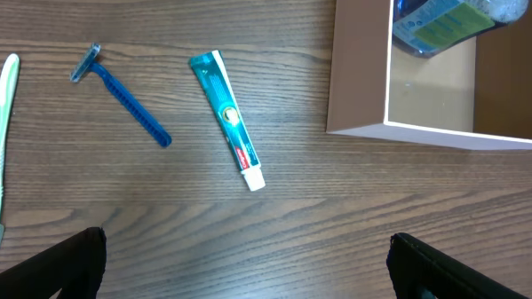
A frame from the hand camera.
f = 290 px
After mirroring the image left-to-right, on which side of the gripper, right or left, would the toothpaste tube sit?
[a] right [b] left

a

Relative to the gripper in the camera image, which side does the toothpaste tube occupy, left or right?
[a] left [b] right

a

